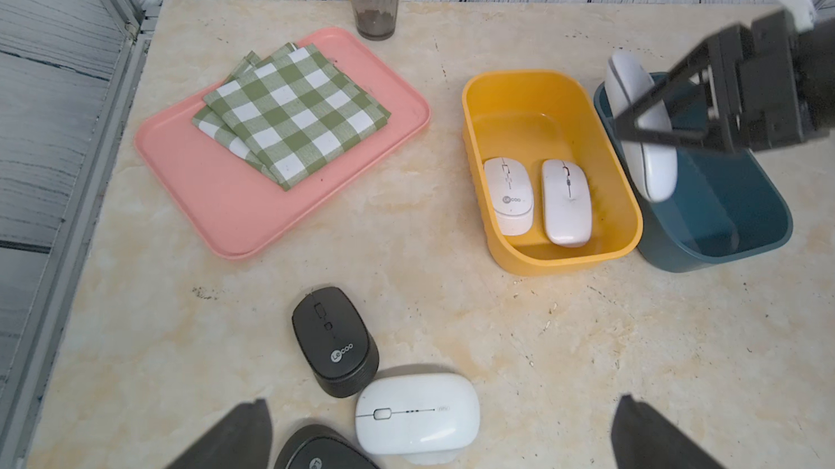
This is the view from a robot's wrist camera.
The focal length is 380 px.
object length the glossy white mouse at (566, 190): 0.10 meters
more distant: the glossy white mouse at (566, 190) or the yellow box at (532, 120): the yellow box
the glossy white mouse at (566, 190) breadth: 0.06 meters
the yellow box at (532, 120) / the glossy white mouse at (566, 190) distance: 0.12 meters
